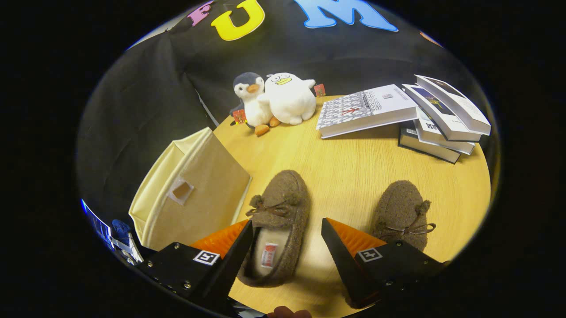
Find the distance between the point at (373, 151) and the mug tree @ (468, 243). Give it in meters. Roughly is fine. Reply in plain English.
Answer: I don't see any mug tree in this image.
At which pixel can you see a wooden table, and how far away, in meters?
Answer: (353, 176), 0.25 meters
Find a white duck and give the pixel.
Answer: (287, 97)
